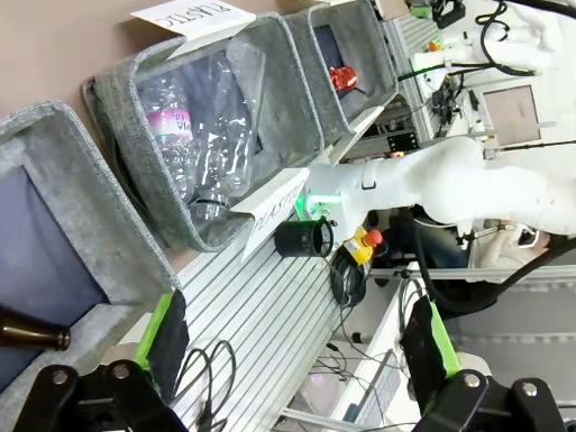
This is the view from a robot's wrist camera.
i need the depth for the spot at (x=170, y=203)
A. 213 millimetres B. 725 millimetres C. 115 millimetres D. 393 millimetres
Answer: D
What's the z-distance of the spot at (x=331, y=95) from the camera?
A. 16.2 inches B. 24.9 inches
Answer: B
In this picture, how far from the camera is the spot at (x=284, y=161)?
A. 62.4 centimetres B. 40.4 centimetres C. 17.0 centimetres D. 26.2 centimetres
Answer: A
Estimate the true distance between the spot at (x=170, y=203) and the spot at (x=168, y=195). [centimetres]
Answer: 1.1 centimetres
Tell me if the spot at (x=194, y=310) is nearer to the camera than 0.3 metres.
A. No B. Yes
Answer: A
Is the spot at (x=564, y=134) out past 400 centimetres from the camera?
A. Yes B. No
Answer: B
